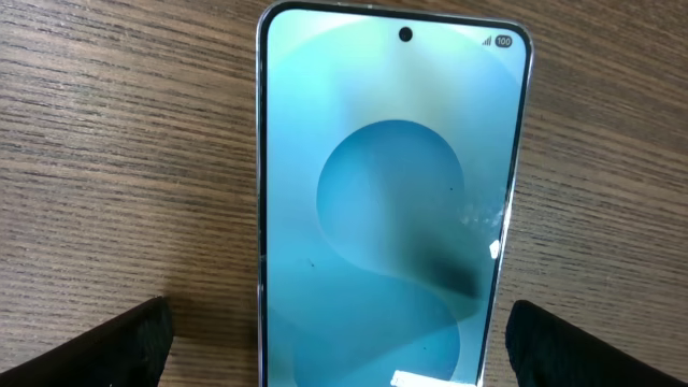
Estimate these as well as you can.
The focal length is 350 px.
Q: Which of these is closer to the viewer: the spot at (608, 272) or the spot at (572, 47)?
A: the spot at (572, 47)
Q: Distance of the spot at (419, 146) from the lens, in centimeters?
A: approximately 9 centimetres
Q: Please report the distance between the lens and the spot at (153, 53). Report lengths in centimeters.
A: approximately 8 centimetres
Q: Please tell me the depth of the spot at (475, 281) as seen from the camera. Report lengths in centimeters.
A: approximately 10 centimetres
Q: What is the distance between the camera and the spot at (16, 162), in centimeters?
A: approximately 8 centimetres
